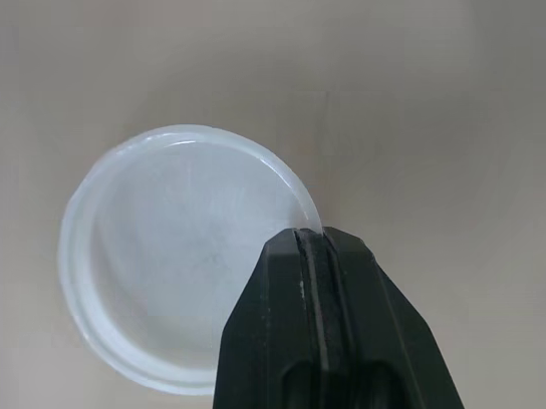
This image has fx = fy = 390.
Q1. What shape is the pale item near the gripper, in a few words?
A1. Round, with a raised rim

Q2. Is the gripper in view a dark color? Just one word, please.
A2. Yes

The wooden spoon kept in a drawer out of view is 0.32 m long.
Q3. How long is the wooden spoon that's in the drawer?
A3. The wooden spoon is 0.32 m long.

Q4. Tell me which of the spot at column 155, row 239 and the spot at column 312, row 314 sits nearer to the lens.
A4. Going with the spot at column 312, row 314.

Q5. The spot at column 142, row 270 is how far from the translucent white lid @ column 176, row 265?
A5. Estimated: 0.9 centimetres.

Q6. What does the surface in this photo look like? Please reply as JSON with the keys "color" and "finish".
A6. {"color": "beige-grey", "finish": "smooth"}

